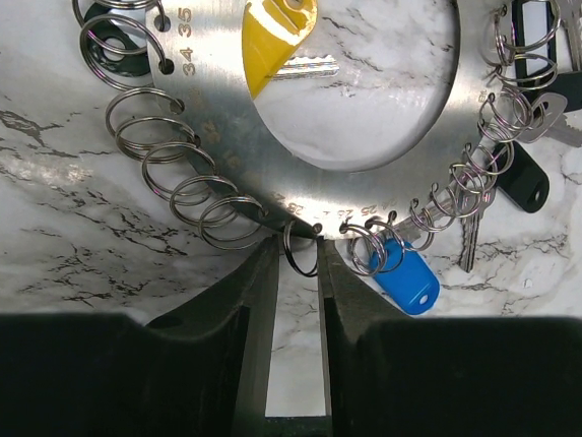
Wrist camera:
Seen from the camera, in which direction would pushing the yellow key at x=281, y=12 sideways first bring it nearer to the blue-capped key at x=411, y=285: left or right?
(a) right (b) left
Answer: a
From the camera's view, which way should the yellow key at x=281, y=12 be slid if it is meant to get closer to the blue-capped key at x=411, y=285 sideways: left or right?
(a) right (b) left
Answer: a
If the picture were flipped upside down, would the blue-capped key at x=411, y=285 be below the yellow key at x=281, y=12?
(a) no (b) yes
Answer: a
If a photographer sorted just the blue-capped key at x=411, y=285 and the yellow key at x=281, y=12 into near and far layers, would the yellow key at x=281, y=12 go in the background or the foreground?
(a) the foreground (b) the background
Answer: a
